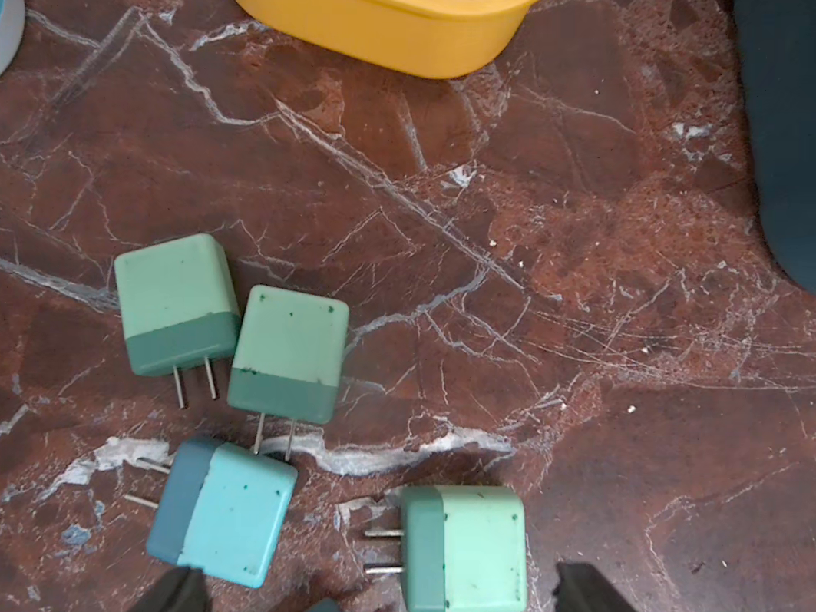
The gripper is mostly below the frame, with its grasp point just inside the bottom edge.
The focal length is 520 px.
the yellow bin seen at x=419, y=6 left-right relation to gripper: right
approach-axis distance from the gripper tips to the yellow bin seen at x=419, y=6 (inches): 5.5
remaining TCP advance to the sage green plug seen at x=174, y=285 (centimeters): 12.0
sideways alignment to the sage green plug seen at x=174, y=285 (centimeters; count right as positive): -7.9
